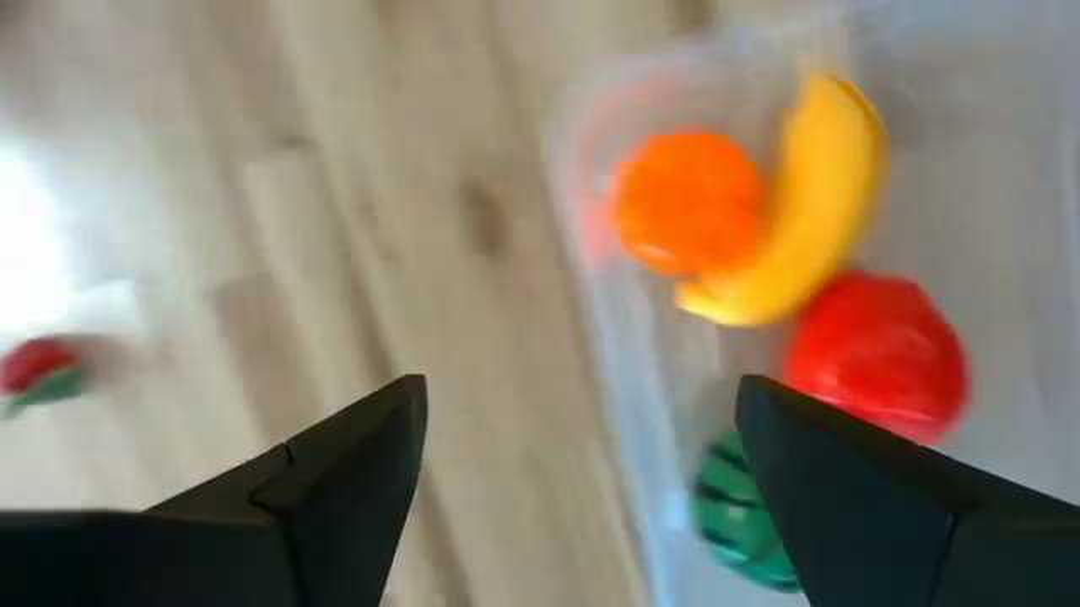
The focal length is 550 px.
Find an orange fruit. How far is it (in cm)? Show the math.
Location: (691, 199)
Opposite edges: (612, 221), (760, 184)
Size in the image = √((760 − 612)² + (221 − 184)²) = 153 px
Physical size ≈ 5.2 cm
Depth = focal length × physical size ÷ size in the image = 550 × 5.2 ÷ 153 = 18.7 cm
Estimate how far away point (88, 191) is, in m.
0.270
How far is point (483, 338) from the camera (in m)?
0.249
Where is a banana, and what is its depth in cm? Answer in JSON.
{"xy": [807, 199], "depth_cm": 17.8}
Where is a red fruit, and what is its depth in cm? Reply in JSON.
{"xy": [874, 351], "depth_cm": 17.8}
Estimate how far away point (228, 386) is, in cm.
28.0
